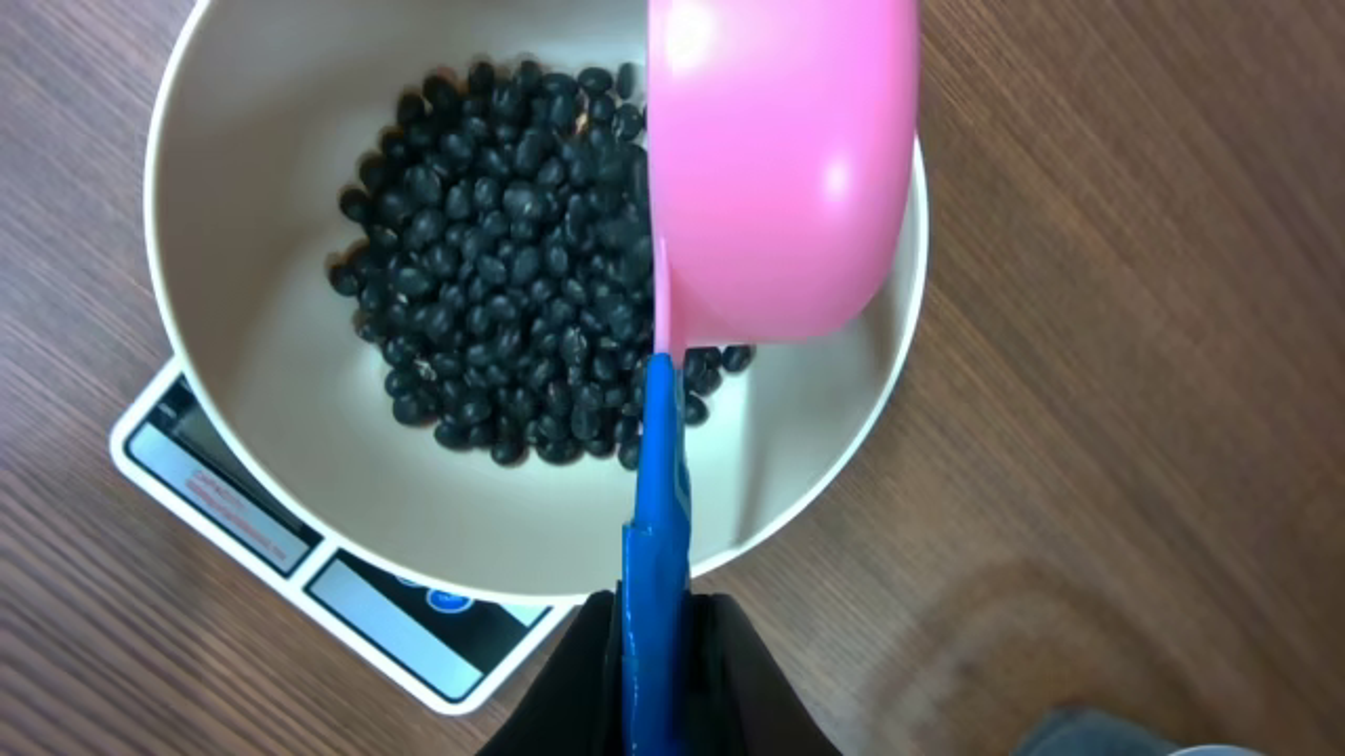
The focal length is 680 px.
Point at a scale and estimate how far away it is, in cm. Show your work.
Position in the image: (446, 641)
Opposite edges: (121, 419), (515, 668)
Apparent size = sqrt((515 - 121)**2 + (668 - 419)**2) = 466 px
Physical size ~ 15.3 cm
Distance from the camera = focal length * physical size / apparent size = 680 * 15.3 / 466 = 22.3 cm
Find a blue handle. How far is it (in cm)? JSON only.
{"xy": [656, 544], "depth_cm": 7.6}
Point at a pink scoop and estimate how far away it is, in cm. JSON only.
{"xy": [782, 76], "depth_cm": 9.2}
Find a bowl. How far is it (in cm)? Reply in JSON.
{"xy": [291, 70], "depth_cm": 15.6}
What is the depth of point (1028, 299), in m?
0.28
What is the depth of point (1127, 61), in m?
0.27
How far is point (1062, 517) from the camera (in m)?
0.28
